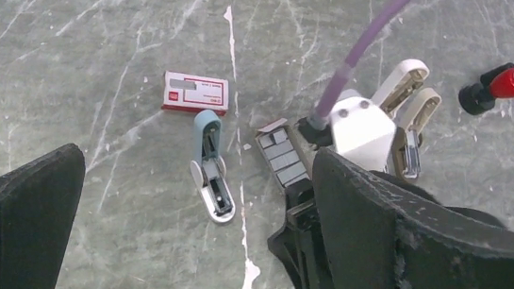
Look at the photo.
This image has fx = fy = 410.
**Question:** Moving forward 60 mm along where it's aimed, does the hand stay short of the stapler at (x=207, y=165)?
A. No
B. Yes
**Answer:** B.

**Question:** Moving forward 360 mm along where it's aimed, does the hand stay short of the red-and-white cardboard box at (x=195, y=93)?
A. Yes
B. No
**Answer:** B.

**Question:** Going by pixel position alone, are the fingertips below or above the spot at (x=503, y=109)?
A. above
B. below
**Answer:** B.

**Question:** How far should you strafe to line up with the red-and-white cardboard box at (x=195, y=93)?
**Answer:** 0.014 m to the left

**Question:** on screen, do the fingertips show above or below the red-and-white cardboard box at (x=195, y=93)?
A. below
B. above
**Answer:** A.

